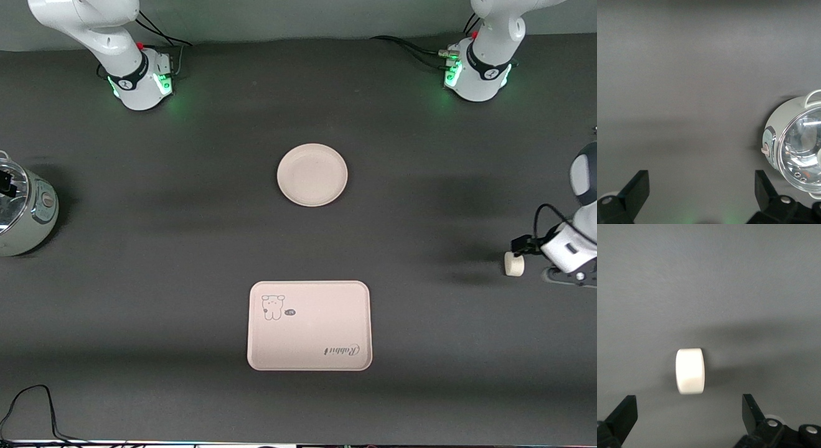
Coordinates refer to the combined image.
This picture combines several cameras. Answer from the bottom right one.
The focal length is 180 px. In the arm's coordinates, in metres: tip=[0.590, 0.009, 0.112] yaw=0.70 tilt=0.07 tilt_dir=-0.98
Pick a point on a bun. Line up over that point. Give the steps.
Bun: pixel (690, 370)
Spot straight below the gripper: (693, 379)
Gap right in the image ≈ -0.004 m
Gap up in the image ≈ 0.010 m
Image right, in the arm's axes = (cos(yaw), sin(yaw)) = (cos(0.70), sin(0.70)) = (0.765, 0.644)
Image up, in the arm's axes = (-sin(yaw), cos(yaw)) = (-0.644, 0.765)
Move = gap right × image right + gap up × image up = -0.004 × (0.765, 0.644) + 0.010 × (-0.644, 0.765) = (-0.010, 0.005) m
New position = tip + move = (0.590, 0.009) + (-0.010, 0.005) = (0.580, 0.014) m
Length of the move = √((-0.010)² + 0.005²) = 0.011 m
Lined up before moving (within 0.02 m)? 0.011 < 0.02, so yes
